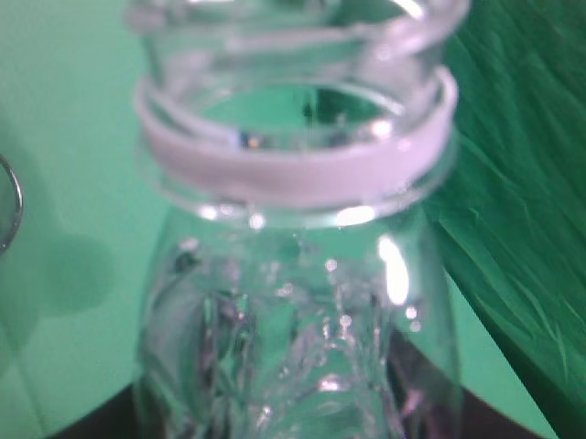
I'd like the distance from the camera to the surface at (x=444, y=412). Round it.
The camera is 0.07 m from the surface at (x=444, y=412).

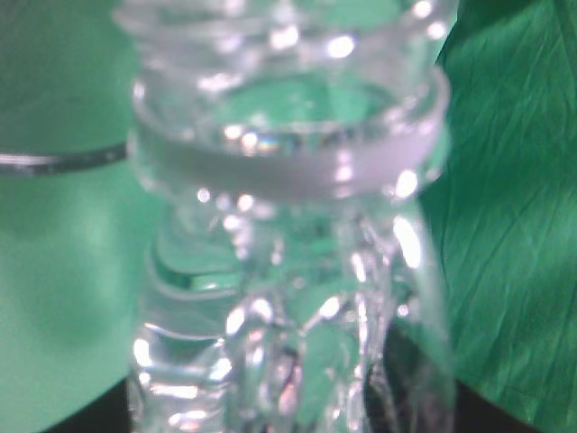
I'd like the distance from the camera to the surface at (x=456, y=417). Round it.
The camera is 0.07 m from the surface at (x=456, y=417).

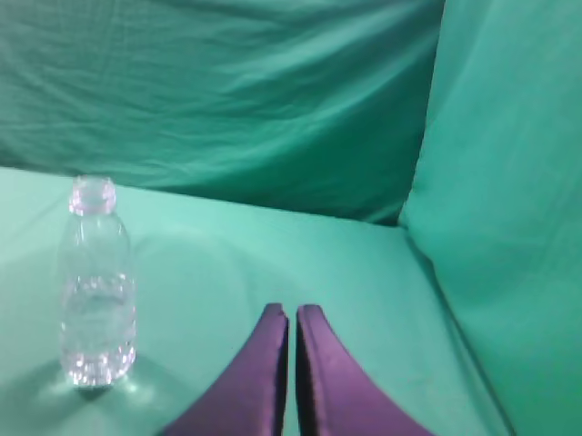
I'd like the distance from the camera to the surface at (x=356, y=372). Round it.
The camera is 0.08 m from the surface at (x=356, y=372).

